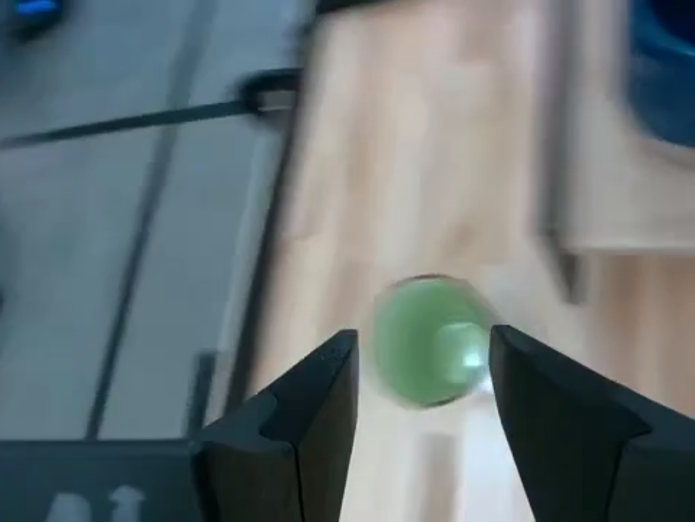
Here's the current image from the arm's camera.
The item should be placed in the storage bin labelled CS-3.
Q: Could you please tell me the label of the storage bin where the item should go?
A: The item should go in the storage bin labelled CS-3.
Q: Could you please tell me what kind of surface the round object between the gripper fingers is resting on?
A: A light wooden surface
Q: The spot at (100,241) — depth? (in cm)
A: 213.0 centimeters
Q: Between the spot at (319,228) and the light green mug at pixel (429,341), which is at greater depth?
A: the spot at (319,228)
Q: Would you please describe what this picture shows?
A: A blurry view from above shows a dark two-fingered gripper over a round green object on pale wood, with a grey area to the left and a blue object at the upper right.
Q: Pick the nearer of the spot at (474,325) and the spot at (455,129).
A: the spot at (474,325)
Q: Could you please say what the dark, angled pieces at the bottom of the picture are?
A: Gripper fingers
